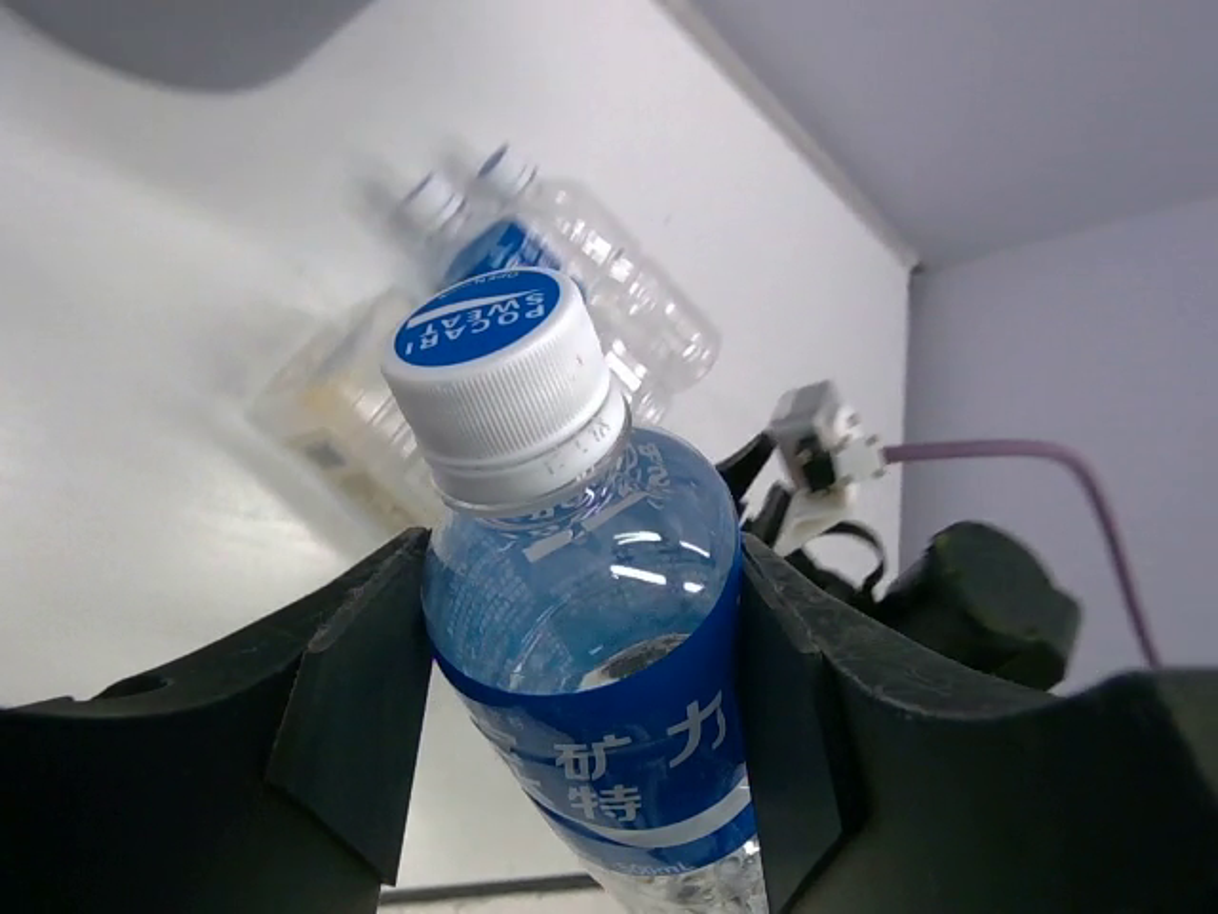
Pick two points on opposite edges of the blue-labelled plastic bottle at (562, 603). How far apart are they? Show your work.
Actual span ~ 5.3 cm
Opposite edges: (429, 626), (741, 573)
Apparent span = sqrt((741 - 429)**2 + (626 - 573)**2) = 316 px
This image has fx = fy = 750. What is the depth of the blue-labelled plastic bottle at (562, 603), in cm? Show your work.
Depth = focal length * actual span / apparent span = 750 * 5.3 / 316 = 12.6 cm
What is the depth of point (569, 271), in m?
0.47
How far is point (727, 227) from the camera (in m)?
0.68
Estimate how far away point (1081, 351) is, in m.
0.85
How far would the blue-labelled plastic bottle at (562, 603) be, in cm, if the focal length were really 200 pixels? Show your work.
Depth = focal length * actual span / apparent span = 200 * 5.3 / 316 = 3.4 cm
